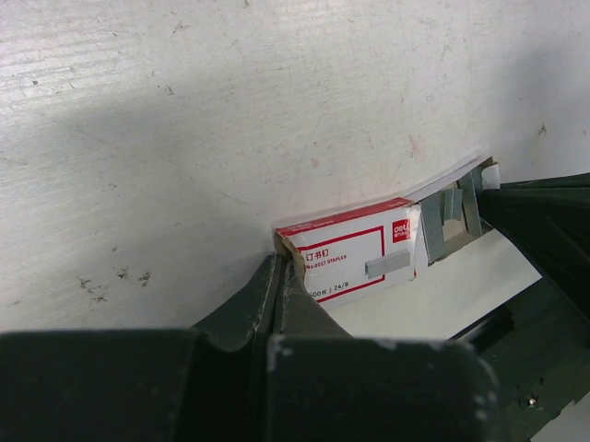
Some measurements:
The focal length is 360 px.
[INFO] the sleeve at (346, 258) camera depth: 15.4 centimetres
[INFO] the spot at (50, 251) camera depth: 11.4 centimetres
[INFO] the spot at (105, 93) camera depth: 11.0 centimetres
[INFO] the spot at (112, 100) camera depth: 11.1 centimetres
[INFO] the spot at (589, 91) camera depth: 22.3 centimetres
